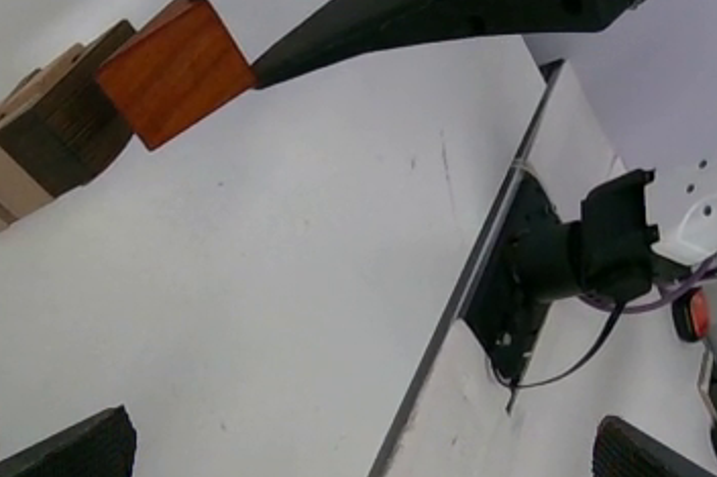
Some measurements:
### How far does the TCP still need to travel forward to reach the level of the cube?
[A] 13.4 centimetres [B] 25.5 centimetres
[A]

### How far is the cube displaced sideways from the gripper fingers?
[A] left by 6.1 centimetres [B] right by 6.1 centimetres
[A]

